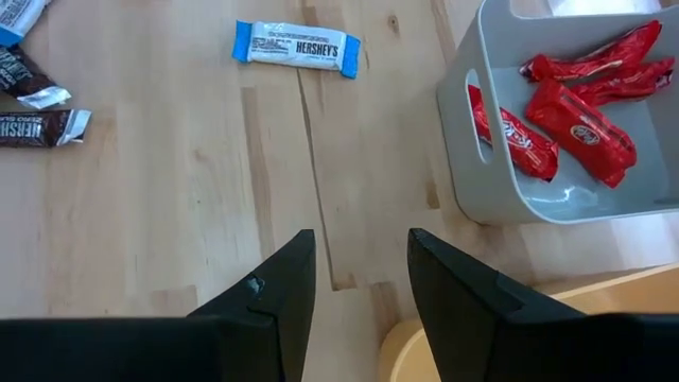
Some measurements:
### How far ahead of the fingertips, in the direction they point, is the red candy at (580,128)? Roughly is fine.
15 centimetres

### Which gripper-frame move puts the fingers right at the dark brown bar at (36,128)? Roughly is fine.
21 centimetres to the left, 1 centimetre up and 13 centimetres forward

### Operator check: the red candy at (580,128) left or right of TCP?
Right

